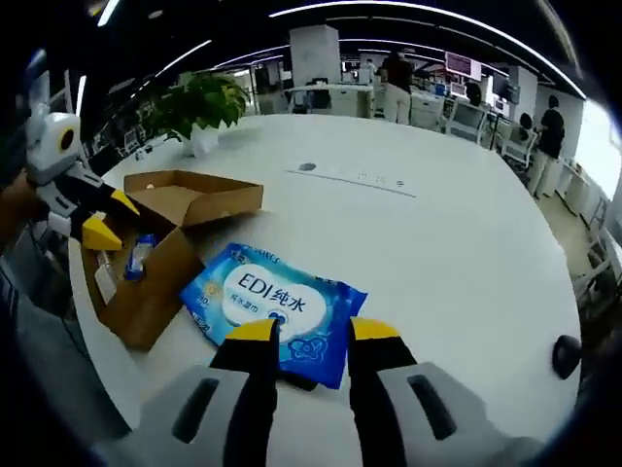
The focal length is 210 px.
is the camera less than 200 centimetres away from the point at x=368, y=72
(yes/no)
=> No.
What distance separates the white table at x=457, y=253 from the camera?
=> 25.2 centimetres.
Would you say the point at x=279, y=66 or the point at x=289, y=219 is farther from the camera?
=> The point at x=279, y=66.
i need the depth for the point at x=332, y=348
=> 15.1 centimetres.
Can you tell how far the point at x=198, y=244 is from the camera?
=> 30.1 centimetres.
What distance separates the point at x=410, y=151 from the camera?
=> 52.3 centimetres.
